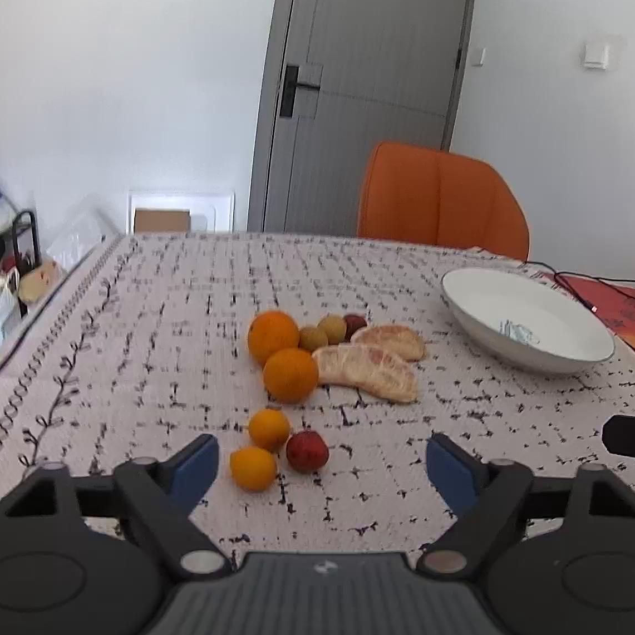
Tell me if the small red fruit near (306, 451) would slide into a 48 millimetres opening without touching the sides. yes
Estimate, in the real 3D scene, the distance from the worktop near (384, 472) to the grey door near (373, 98). Report lengths in millimeters. A rough figure will do. 1769
Okay, the worktop versus the dark red fruit near (355, 323): which one's closer to the camera? worktop
